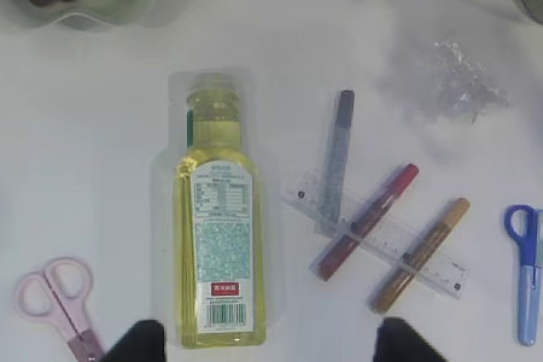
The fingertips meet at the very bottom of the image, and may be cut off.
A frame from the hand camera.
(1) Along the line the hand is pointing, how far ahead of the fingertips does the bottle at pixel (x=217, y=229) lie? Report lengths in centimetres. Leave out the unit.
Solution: 26.8
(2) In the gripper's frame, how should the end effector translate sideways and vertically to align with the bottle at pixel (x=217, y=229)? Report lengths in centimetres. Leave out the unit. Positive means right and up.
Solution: [-3.3, -8.8]
